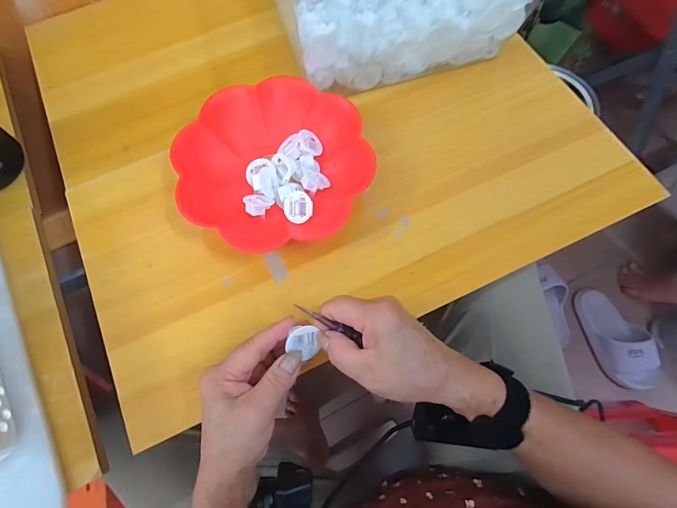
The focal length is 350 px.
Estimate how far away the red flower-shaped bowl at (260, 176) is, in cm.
37.4
